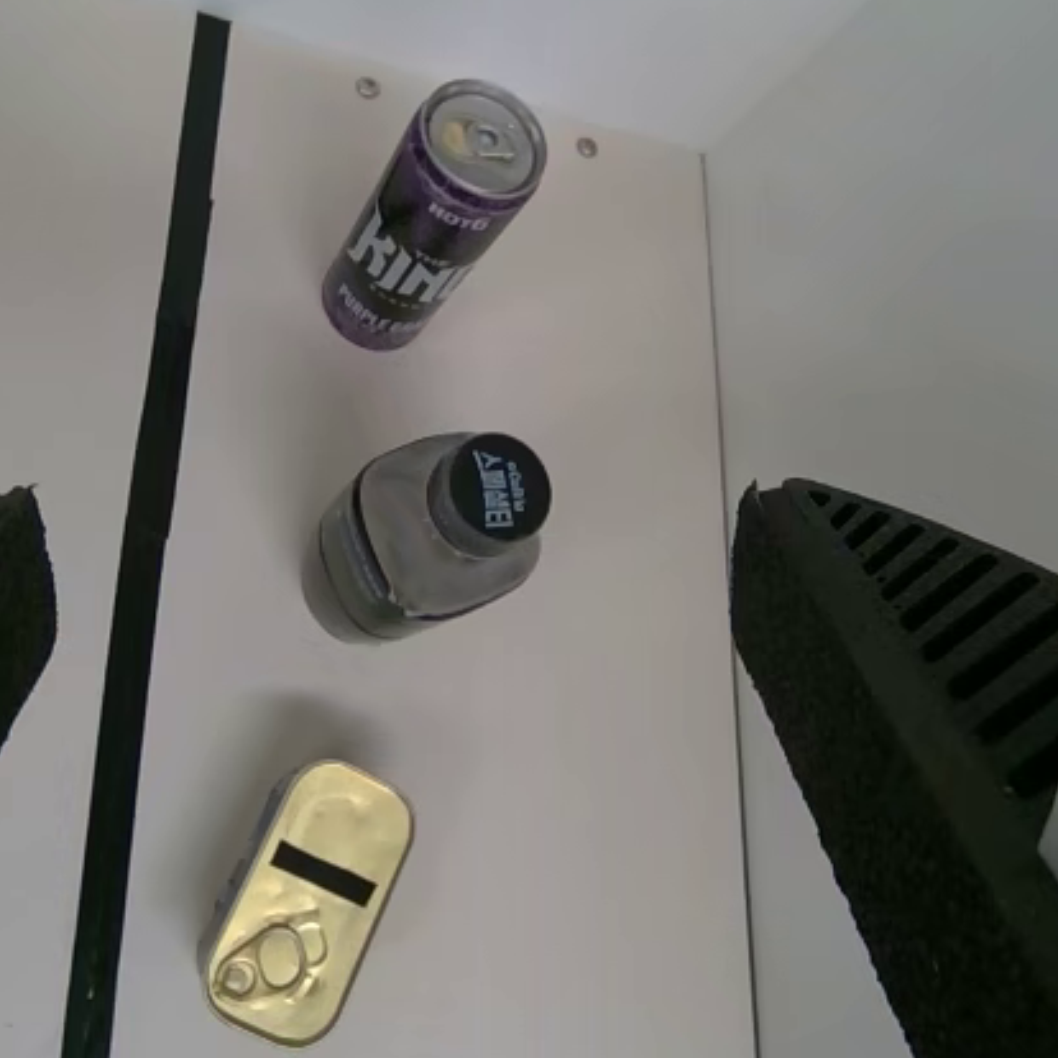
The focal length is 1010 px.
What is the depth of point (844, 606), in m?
0.089
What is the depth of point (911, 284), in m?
0.470
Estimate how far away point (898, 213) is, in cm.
48.3
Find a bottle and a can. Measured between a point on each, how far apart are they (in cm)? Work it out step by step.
Bottle: at (430, 537), depth ≈ 34.9 cm
Can: at (471, 157), depth ≈ 39.5 cm
Difference across the image ≈ 14.6 cm
Depth difference = 39.5 - 34.9 = 4.6 cm
Total distance = sqrt(difference across the image^2 + depth difference^2) = sqrt(14.6^2 + 4.6^2) = 15.3 cm
